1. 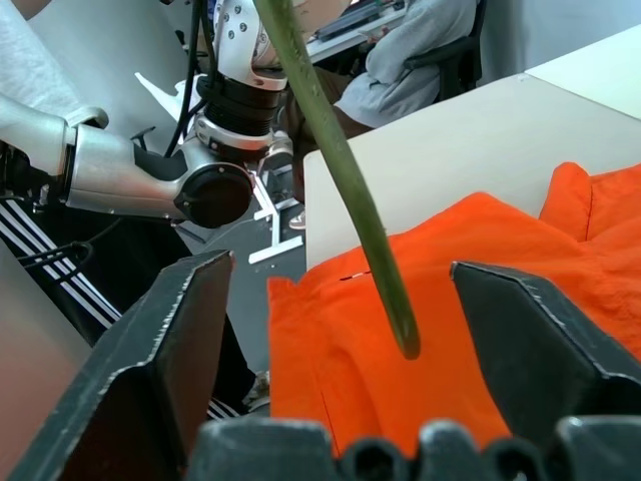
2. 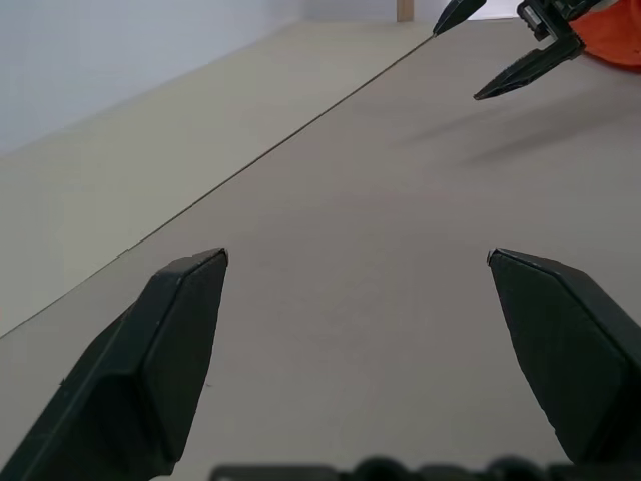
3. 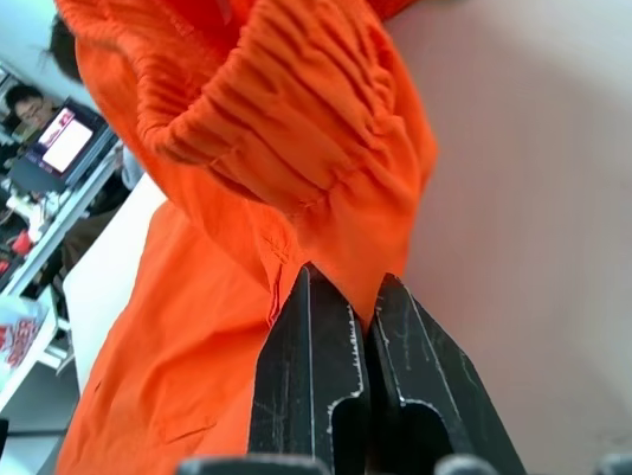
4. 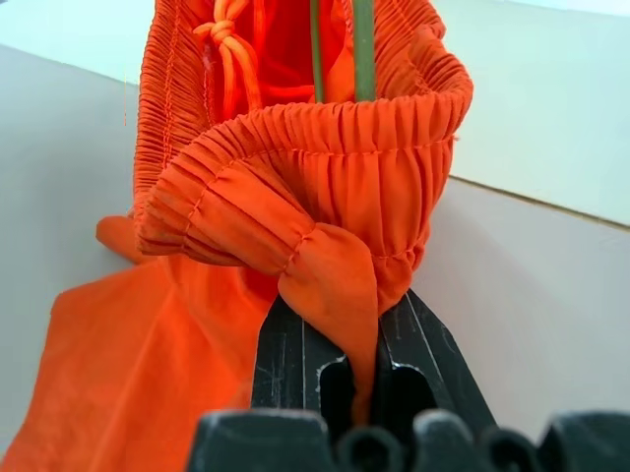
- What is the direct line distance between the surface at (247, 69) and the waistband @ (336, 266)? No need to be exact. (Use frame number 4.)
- Somewhere around 11 cm.
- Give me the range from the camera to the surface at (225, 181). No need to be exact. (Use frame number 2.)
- Approximately 40 cm.
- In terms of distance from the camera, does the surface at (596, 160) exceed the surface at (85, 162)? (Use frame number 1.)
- yes
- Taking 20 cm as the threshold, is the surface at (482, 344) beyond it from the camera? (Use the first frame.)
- no
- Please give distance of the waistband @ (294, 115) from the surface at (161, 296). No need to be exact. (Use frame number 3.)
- Roughly 23 cm.
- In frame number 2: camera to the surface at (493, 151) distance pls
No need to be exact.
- Roughly 35 cm.
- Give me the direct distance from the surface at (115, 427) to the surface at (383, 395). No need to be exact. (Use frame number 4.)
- It comes to 19 cm.
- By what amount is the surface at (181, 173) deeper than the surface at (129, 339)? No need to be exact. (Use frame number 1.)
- I'd say 28 cm.
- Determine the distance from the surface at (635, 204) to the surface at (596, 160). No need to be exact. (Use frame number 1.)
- Approximately 12 cm.
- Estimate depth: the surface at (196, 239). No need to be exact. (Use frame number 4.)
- It's about 7 cm away.
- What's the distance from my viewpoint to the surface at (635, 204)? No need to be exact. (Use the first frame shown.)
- Roughly 29 cm from the viewpoint.
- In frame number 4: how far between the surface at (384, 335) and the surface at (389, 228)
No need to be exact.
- About 2 cm apart.
